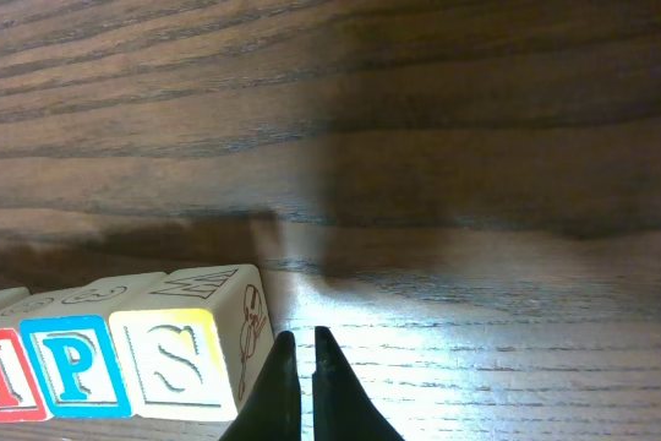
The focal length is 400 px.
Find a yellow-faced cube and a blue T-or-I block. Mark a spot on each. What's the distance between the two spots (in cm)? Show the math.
Yellow-faced cube: at (192, 332), depth ~ 9.3 cm
Blue T-or-I block: at (67, 342), depth ~ 10.3 cm
Offset across the image ~ 3.6 cm
Depth offset = 10.3 - 9.3 = 1.0 cm
Distance = sqrt(offset across the image**2 + depth offset**2) = sqrt(3.6**2 + 1.0**2) = 3.7 cm
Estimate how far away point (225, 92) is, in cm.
10.8
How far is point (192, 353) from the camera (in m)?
0.094
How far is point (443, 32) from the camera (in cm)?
9.1
